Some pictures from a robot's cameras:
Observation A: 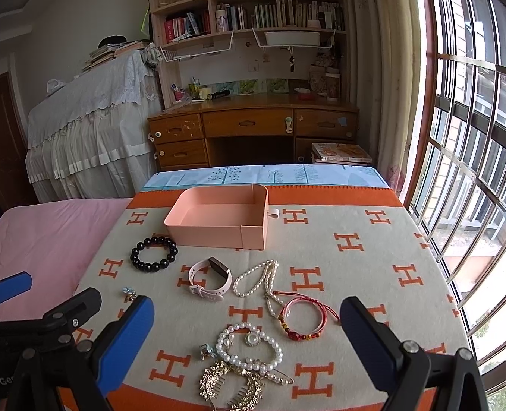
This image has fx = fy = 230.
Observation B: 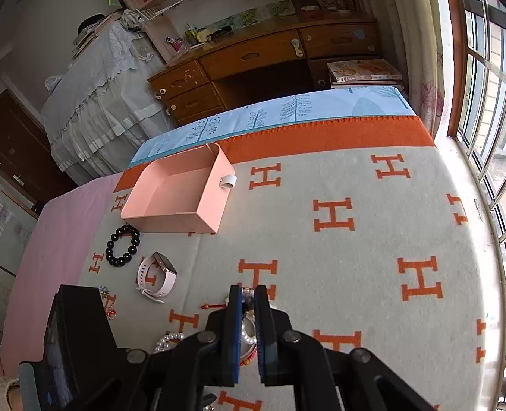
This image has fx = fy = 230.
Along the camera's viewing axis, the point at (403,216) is 8.4 in out.
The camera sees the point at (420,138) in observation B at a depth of 10.3 in.
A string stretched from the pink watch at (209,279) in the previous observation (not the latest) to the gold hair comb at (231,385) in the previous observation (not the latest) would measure 6.5 in.
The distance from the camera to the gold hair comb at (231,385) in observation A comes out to 7.7 in.
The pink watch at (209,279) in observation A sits 12.9 in from the camera.
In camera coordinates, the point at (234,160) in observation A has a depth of 62.4 in.
